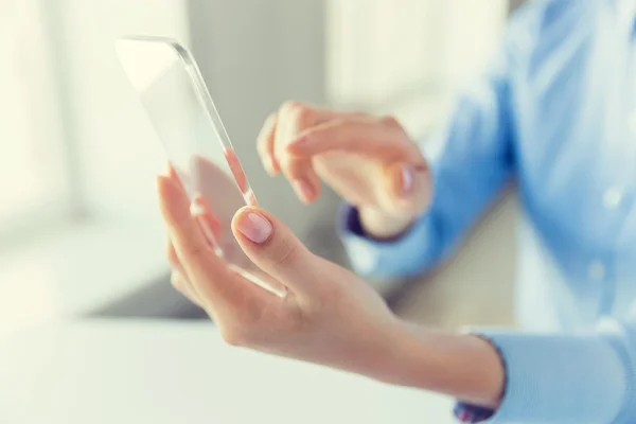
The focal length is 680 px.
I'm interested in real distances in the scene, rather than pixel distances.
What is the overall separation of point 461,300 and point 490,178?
0.87 metres

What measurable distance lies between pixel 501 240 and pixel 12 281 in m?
1.30

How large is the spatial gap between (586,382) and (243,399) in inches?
9.9

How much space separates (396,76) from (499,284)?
0.59 m

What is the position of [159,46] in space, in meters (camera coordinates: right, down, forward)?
(-0.08, -0.08, 0.34)

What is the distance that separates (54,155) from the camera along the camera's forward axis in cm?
73

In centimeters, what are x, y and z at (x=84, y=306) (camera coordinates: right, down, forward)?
(-25, 10, 73)

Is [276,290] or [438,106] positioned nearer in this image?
[276,290]

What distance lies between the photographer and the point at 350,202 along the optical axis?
653 mm

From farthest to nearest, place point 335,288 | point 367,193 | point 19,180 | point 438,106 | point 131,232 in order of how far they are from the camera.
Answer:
point 438,106 > point 131,232 > point 19,180 > point 367,193 > point 335,288

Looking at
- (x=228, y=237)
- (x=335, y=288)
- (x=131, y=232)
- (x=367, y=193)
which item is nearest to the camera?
(x=335, y=288)

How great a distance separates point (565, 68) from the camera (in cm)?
71

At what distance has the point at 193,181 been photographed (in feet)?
1.48

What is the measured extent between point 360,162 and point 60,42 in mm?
380

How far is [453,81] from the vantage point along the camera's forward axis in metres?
1.61

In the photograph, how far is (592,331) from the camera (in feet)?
1.63

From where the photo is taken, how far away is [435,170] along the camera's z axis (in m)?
0.76

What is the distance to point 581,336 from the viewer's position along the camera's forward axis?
0.48 m

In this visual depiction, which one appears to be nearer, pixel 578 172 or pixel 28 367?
pixel 28 367

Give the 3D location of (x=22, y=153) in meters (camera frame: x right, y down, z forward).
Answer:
(-0.30, -0.06, 0.68)

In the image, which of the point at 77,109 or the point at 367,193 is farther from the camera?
the point at 77,109

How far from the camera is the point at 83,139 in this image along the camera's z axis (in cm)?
76

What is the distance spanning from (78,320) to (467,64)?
3.95ft
